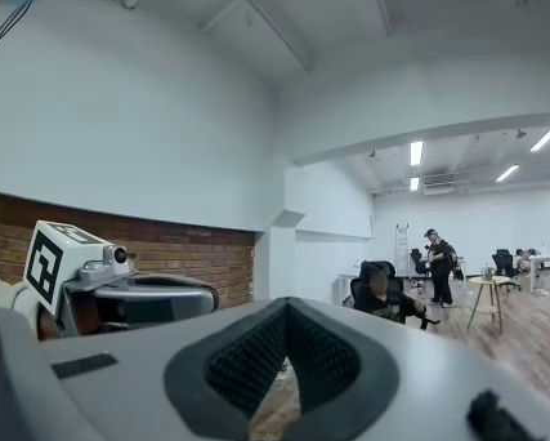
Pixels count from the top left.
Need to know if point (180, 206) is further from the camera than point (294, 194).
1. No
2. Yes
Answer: 1. No
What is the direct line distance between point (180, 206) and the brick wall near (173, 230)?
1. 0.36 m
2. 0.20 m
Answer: 2. 0.20 m
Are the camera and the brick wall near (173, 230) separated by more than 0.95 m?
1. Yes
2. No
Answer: 1. Yes
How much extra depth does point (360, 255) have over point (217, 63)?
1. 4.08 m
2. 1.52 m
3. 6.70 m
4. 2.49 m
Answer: 1. 4.08 m
